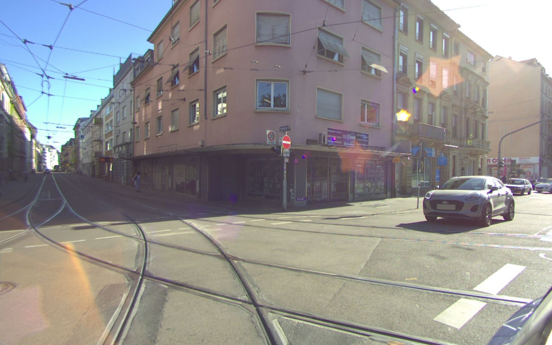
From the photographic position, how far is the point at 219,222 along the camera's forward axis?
8918 mm

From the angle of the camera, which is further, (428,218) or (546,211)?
(546,211)

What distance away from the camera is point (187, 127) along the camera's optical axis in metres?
20.0

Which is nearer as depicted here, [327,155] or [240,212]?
[240,212]

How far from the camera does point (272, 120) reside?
1470 cm

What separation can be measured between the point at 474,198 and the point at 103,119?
179 ft

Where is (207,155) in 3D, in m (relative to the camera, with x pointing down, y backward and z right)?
(-0.96, -17.58, -4.03)

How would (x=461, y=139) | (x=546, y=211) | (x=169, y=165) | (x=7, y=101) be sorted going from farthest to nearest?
(x=7, y=101) → (x=461, y=139) → (x=169, y=165) → (x=546, y=211)

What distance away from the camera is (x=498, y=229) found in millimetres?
7979

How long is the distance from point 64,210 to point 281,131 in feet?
31.8

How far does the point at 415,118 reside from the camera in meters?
22.7

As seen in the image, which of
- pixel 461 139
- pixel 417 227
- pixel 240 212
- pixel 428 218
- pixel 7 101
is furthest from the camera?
pixel 7 101

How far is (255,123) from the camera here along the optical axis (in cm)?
1478

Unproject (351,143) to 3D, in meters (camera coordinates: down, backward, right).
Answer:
(-1.46, -15.94, 3.94)

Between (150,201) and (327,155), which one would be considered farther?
(327,155)

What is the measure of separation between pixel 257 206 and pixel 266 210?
1.32 metres

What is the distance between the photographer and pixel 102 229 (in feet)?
25.5

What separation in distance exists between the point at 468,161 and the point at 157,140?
92.5 feet

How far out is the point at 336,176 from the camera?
17.8 metres

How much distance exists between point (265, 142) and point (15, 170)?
2102 inches

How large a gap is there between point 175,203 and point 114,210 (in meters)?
2.98

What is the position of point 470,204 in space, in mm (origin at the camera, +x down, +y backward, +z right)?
(894, -9002, 5718)

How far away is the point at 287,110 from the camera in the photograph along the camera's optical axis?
14.9 meters
